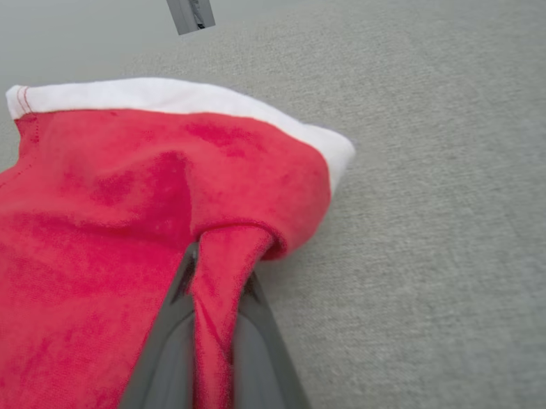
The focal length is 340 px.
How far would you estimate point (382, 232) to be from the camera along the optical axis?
139 millimetres

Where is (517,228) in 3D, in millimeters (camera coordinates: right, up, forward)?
(85, -9, 136)

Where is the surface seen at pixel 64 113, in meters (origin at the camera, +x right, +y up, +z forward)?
(-0.091, 0.041, 0.137)

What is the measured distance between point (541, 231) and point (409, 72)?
0.360ft

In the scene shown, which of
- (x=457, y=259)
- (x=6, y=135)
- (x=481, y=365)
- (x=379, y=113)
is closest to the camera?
(x=481, y=365)

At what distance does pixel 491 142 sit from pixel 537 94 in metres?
0.042

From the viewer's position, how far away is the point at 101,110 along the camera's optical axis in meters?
0.134

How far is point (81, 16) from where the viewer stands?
20.92 inches

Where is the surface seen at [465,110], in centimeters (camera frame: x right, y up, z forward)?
(8.8, 4.3, 17.8)

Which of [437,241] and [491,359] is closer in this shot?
[491,359]

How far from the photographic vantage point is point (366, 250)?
0.442 feet

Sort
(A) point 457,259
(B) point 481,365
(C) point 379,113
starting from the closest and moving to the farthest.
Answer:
(B) point 481,365 < (A) point 457,259 < (C) point 379,113

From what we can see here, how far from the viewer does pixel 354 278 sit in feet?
0.421

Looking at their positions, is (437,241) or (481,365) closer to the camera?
(481,365)

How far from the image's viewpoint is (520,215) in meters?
0.139

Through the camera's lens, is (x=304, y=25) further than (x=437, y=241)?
Yes

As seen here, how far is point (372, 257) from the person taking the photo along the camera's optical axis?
0.133 meters

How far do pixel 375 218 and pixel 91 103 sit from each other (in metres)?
0.125

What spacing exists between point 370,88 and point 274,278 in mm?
125

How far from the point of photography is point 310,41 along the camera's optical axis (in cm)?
25.1

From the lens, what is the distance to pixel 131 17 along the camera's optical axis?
552 millimetres

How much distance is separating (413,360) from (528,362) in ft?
0.103

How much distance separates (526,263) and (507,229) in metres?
0.014
